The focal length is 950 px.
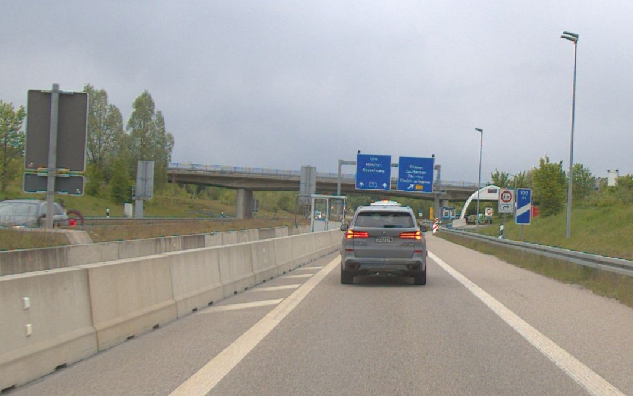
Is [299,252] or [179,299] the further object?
[299,252]

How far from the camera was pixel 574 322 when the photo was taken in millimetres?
14236

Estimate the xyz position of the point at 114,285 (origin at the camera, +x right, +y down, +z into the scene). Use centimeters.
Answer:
(-235, 98, 1147)

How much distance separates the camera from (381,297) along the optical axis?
18588 mm

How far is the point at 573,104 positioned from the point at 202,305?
37.0 m

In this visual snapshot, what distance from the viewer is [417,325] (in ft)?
44.7

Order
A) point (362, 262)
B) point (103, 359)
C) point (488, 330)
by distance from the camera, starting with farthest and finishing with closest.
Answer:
point (362, 262) → point (488, 330) → point (103, 359)

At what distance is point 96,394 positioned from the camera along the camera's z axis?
326 inches

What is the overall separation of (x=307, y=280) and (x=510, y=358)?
12.9 m

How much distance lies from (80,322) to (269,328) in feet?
11.6

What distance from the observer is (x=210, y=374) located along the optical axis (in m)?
9.28

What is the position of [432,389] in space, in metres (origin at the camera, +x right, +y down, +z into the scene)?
(1.05, 1.66, 8.60)

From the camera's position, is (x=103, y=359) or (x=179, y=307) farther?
(x=179, y=307)

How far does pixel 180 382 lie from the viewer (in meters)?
8.85

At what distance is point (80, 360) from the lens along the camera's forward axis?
32.7 ft

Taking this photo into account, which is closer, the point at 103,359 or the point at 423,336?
the point at 103,359

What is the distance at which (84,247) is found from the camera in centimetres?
1976

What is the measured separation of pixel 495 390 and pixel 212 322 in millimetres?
6334

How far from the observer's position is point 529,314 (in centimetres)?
1528

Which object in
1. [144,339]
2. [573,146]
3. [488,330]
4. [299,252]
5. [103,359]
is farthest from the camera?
[573,146]

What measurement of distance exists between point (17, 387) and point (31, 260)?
879 cm

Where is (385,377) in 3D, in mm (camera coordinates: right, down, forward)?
(666, 1653, 9165)

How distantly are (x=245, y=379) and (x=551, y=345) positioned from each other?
4.35 meters
